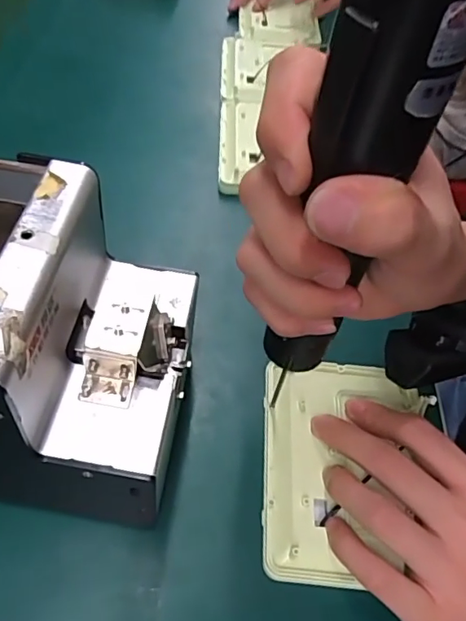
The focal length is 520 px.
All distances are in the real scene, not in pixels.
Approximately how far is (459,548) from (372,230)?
17.5cm

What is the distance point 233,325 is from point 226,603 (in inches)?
7.13

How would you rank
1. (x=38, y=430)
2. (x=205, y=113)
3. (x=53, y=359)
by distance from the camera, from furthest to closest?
(x=205, y=113), (x=53, y=359), (x=38, y=430)

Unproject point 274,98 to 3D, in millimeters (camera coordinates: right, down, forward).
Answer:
(13, -72, 177)

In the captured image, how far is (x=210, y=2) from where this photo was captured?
708 millimetres

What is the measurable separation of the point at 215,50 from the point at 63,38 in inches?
7.14

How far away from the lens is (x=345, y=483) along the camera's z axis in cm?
27.2

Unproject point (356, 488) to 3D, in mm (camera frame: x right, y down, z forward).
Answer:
(61, 89, 266)

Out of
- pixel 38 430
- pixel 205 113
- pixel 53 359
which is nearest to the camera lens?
pixel 38 430

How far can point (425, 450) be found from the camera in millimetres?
285

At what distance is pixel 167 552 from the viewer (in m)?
0.285

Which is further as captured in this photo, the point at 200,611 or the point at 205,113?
the point at 205,113

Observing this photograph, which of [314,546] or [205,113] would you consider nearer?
[314,546]

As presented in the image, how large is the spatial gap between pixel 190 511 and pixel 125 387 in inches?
3.86

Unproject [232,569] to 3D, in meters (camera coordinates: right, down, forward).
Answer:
(-0.002, 0.141, 0.282)

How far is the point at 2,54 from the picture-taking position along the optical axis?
58.7 cm

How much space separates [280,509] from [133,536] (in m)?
0.084

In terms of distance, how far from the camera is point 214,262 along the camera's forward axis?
0.420 m

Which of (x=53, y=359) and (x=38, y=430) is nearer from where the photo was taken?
(x=38, y=430)

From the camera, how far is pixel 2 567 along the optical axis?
0.269 metres

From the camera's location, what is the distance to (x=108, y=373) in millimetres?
254

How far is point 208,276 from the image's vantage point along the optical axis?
40.9 centimetres

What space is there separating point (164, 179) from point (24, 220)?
0.887 ft
